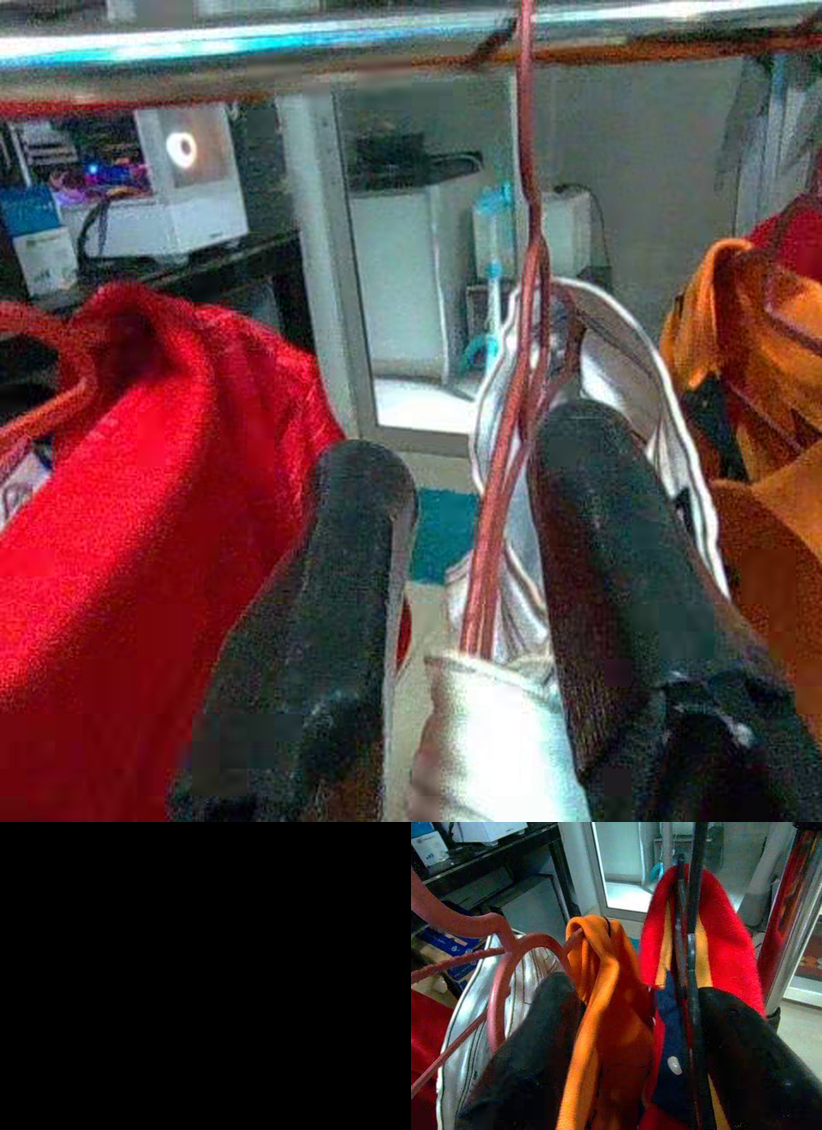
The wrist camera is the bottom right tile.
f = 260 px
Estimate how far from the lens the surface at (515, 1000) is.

22.7 cm from the camera.

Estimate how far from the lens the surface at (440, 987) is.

86.5 cm from the camera.

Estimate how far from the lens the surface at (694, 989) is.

9.9 cm from the camera.

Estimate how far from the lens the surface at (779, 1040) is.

6.8 cm from the camera.

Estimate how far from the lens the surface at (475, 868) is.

91.1 cm from the camera.

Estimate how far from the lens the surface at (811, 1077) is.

6.0 cm from the camera.

